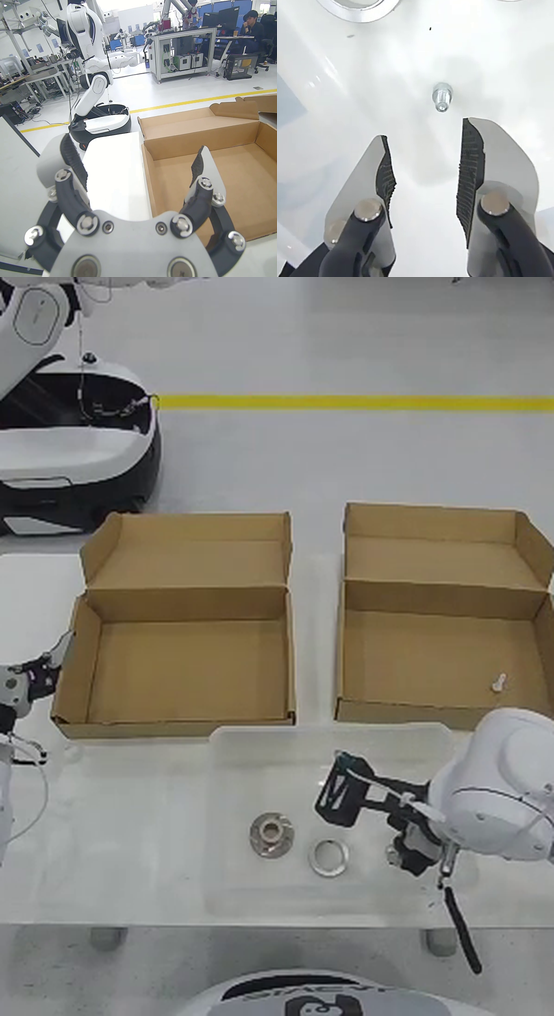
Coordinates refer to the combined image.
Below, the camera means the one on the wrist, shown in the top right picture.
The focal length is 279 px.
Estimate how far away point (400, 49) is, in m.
0.157
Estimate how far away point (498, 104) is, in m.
0.176
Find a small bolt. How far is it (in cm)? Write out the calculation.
Pixel: (442, 98)
Endpoints: (442, 82), (442, 112)
Size in pixels = 112 - 82 = 30 px
Real size ≈ 1.8 cm
Depth = focal length · real size / size in pixels = 279 · 1.8 / 30 = 16.7 cm
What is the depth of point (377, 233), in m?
0.081
